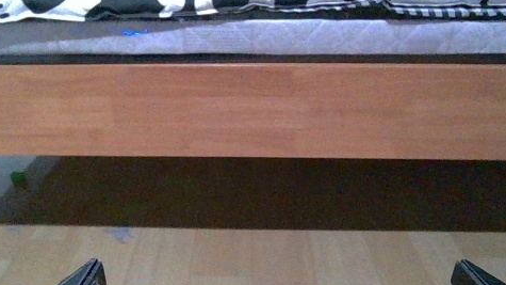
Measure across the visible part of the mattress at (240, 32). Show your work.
Physical span ~ 5.0 cm
Opposite edges: (240, 20), (240, 53)
Span in pixels = 53 - 20 = 33 px
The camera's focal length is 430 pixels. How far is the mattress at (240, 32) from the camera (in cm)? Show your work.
Depth = focal length * physical span / span in pixels = 430 * 5.0 / 33 = 65.2 cm
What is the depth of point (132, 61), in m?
0.693
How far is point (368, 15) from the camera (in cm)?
67.6
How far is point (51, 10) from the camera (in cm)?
65.7
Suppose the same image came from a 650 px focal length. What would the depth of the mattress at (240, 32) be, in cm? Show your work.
Depth = focal length * physical span / span in pixels = 650 * 5.0 / 33 = 98.5 cm
